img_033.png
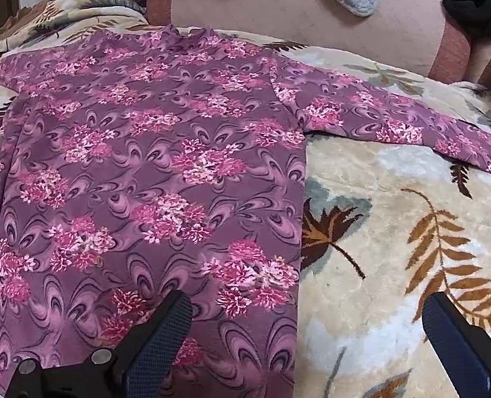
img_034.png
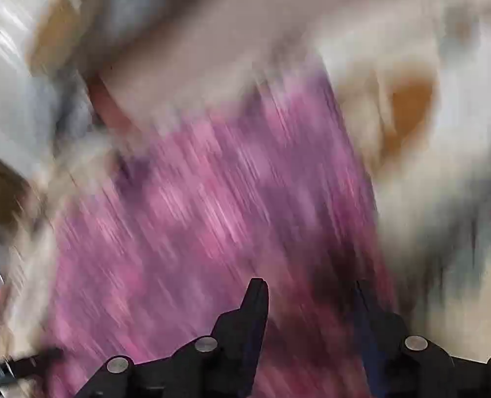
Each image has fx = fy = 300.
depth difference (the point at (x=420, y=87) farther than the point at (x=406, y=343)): 99 mm.
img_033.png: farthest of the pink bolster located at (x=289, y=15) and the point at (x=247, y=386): The pink bolster located at (x=289, y=15).
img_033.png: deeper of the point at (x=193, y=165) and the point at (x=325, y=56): The point at (x=325, y=56).
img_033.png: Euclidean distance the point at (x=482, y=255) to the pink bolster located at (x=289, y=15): 567 mm.
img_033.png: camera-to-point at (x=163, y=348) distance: 90 mm.
